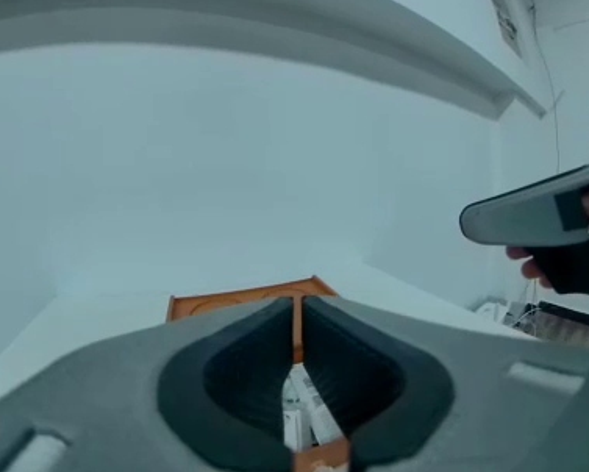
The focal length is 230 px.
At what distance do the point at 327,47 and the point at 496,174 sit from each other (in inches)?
40.73

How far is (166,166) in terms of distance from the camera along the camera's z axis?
0.420m

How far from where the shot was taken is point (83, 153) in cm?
35.1

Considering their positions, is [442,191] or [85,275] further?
[442,191]

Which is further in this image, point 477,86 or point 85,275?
point 477,86

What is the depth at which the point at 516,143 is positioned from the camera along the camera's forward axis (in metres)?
0.838

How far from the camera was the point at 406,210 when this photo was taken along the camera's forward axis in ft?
2.280

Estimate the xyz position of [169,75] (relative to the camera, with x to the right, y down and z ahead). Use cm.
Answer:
(-25.8, -31.2, 37.3)

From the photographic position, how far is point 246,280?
1.800ft

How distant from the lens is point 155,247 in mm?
453

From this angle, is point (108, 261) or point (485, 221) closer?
point (485, 221)

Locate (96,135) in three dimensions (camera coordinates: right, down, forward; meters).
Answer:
(-0.390, -0.177, 0.351)

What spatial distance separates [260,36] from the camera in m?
0.413

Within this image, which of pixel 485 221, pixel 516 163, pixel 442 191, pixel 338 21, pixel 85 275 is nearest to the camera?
pixel 485 221

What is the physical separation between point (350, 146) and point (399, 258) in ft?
1.306

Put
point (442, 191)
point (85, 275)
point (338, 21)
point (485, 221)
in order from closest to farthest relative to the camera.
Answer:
point (485, 221) → point (85, 275) → point (338, 21) → point (442, 191)

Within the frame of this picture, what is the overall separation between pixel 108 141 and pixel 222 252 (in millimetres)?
327

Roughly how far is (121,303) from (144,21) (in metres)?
0.596

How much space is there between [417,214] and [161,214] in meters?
0.728

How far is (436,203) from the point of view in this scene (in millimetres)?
751

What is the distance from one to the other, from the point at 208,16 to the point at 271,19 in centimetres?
14.8

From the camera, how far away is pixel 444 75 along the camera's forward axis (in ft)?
2.159

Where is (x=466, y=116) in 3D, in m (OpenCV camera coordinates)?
(0.707, -0.458, 0.746)
